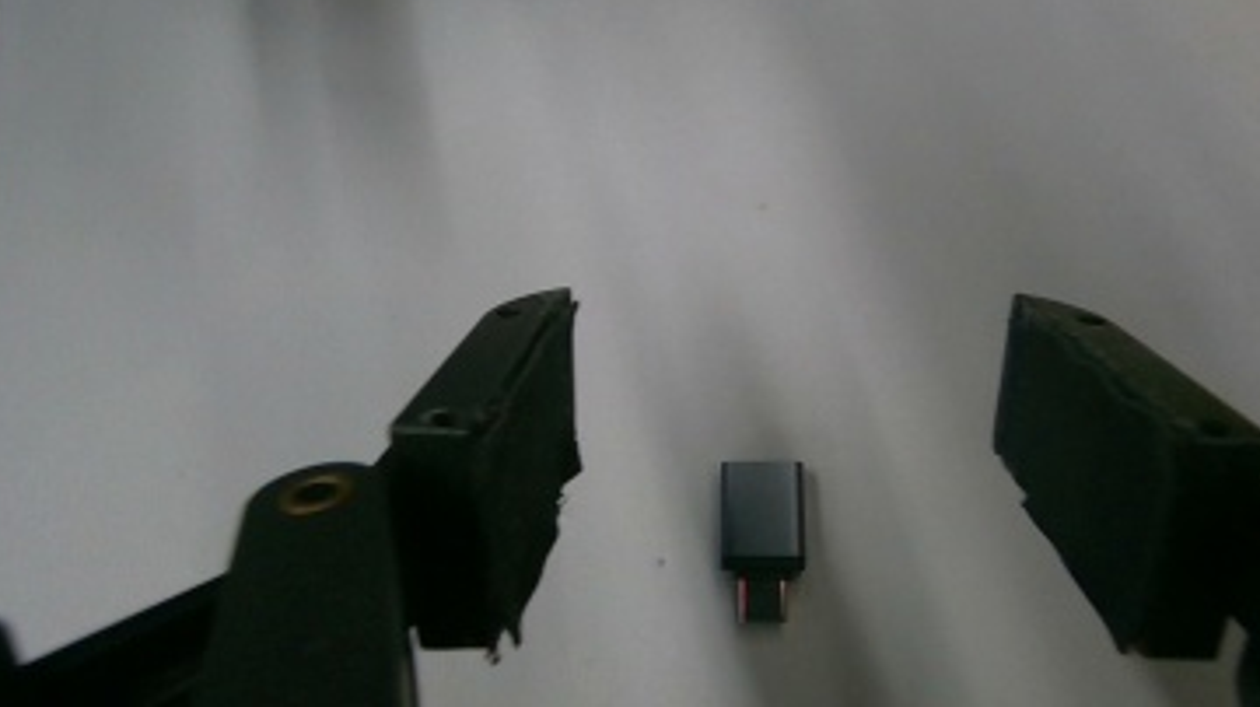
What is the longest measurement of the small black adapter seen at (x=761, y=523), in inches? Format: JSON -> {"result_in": 1.0}
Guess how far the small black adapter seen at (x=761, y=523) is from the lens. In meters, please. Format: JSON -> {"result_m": 0.131}
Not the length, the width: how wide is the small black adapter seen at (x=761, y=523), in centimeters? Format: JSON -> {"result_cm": 1.4}
